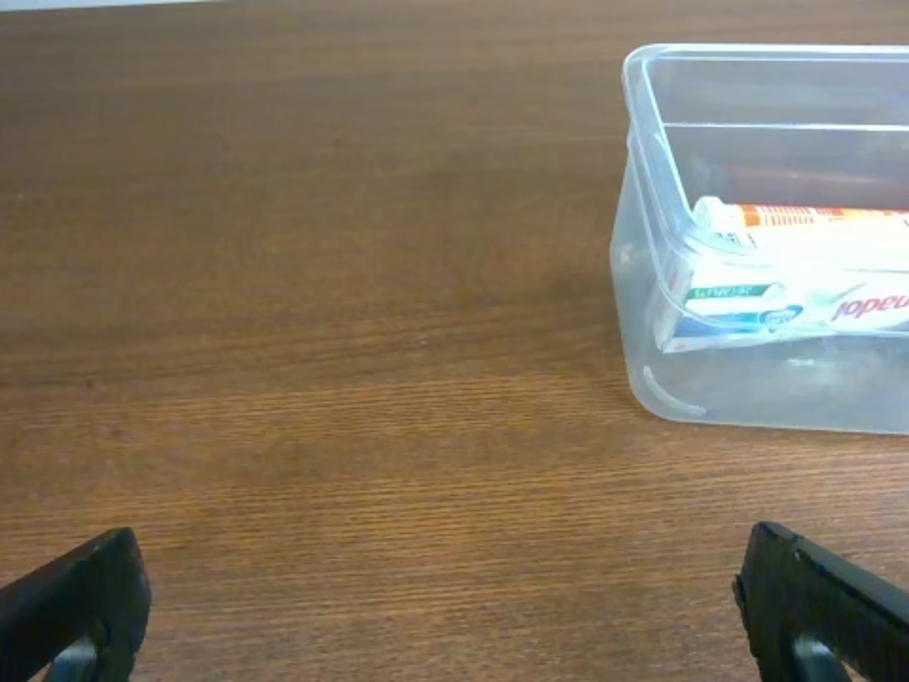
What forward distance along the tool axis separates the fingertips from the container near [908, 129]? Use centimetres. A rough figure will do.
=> 20 cm.
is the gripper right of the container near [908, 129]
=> No.
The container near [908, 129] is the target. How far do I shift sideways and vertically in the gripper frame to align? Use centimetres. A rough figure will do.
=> Right: 19 cm and up: 4 cm.
